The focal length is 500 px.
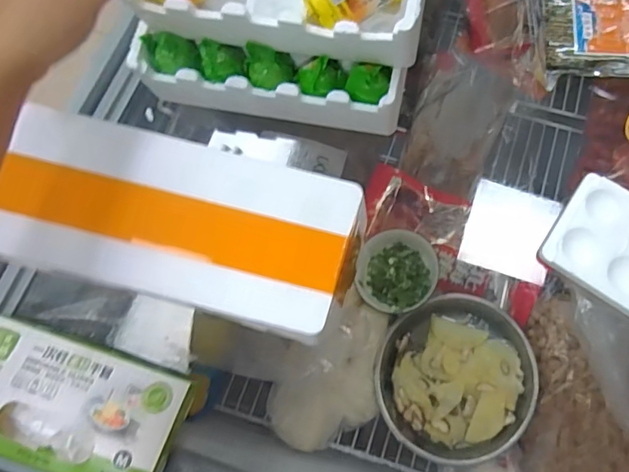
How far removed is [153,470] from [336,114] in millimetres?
388

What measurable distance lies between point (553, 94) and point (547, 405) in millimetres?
506

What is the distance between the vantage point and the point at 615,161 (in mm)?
646

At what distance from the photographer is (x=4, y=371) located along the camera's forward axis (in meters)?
0.56

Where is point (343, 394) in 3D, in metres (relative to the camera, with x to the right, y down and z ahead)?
(0.044, 0.208, 0.678)

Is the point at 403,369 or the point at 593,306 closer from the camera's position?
the point at 593,306

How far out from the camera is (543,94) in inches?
31.08

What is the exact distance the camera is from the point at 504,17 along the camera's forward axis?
803 mm

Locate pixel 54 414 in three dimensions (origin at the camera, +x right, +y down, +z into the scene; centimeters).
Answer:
(-23.9, 16.8, 55.0)

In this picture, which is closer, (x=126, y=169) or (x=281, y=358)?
(x=126, y=169)

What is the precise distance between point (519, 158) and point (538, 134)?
0.06 meters

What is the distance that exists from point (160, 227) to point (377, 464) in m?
0.48

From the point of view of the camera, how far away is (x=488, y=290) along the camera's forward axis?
71.9cm

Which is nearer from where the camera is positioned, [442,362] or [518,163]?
[442,362]

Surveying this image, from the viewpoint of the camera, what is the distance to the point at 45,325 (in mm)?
594

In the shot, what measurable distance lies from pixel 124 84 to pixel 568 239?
21.40 inches

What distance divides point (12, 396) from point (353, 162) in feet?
1.53

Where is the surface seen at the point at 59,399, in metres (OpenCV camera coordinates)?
(-0.235, 0.155, 0.549)

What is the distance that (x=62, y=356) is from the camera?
556mm

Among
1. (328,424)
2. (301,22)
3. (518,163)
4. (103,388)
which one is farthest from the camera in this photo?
(518,163)

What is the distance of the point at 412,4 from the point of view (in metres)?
0.44

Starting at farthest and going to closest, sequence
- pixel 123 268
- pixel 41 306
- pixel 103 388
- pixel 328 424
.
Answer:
pixel 328 424 → pixel 41 306 → pixel 103 388 → pixel 123 268

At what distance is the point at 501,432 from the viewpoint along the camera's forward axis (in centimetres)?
62.4
